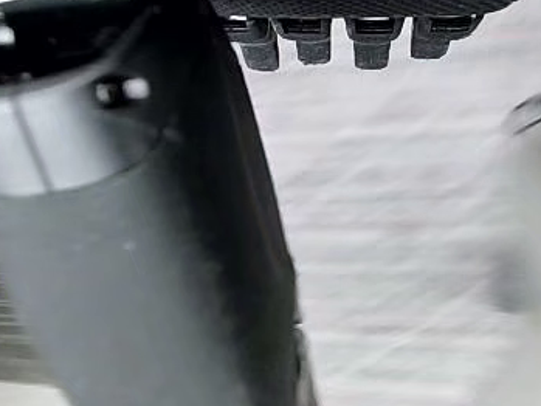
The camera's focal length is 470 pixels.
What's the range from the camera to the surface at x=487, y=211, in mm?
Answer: 620 millimeters
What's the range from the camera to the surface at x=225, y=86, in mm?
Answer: 63 millimeters
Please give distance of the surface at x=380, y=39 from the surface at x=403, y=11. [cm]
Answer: 2.7 centimeters
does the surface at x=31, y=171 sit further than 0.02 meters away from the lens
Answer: yes
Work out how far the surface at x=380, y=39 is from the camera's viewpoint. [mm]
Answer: 120 millimeters
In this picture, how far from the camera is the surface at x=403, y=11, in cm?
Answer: 9.3 centimeters
